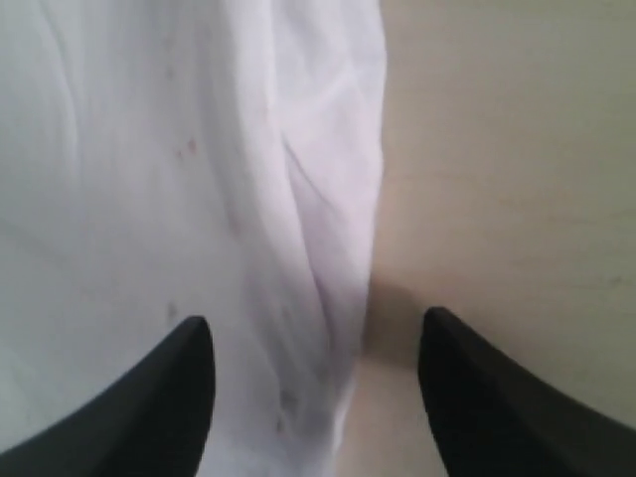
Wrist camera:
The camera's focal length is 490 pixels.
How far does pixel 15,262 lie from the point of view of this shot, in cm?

21.7 cm

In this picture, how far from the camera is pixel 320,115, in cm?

12.2 cm

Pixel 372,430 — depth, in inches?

5.2 in

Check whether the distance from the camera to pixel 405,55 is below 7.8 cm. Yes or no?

no

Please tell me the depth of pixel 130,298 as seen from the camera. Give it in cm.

17.9 cm

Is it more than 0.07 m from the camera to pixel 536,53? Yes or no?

yes

